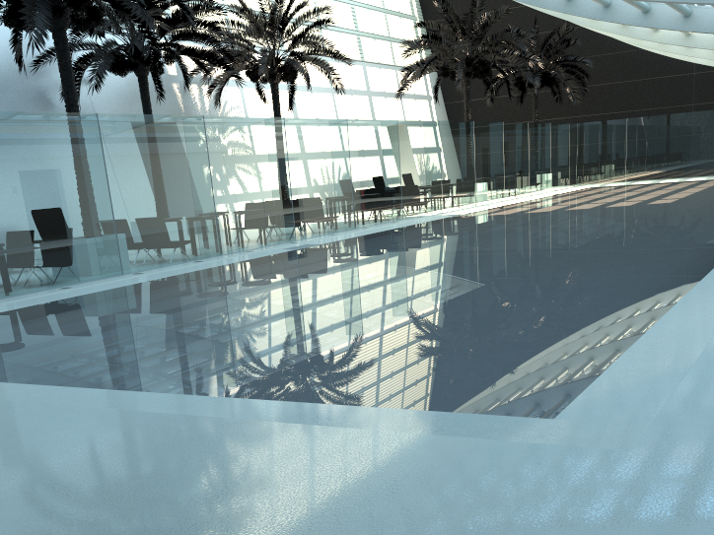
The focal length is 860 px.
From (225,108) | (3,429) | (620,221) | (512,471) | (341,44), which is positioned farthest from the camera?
(341,44)

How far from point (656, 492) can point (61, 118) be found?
12.9 meters

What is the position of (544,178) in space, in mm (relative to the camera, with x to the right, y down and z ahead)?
(7661, -3485, 36928)

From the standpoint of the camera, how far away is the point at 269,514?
3.63m

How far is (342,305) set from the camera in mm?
10012

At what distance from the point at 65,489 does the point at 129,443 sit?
2.44ft

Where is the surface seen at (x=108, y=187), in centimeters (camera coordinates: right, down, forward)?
(-422, -131, 1530)

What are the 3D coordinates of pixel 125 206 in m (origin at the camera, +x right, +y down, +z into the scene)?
(-4.04, -1.03, 15.61)

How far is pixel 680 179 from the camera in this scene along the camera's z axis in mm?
38372

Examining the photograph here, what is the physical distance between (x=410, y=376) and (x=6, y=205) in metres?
9.28

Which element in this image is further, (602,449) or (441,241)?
(441,241)

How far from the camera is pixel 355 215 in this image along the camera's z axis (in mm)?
22870

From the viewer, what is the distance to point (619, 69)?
4112 cm

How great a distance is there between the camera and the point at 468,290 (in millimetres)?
10474

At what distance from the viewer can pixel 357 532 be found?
3.36 metres

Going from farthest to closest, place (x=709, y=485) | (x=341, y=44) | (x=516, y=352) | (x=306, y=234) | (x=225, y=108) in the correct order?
(x=341, y=44), (x=225, y=108), (x=306, y=234), (x=516, y=352), (x=709, y=485)

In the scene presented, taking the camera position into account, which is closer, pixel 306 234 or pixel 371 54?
pixel 306 234

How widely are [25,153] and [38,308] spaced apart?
9.71ft

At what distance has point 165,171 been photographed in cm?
1658

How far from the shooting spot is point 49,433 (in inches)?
208

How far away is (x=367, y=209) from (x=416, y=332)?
15593mm

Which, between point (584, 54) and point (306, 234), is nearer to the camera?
point (306, 234)

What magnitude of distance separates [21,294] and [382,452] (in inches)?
416
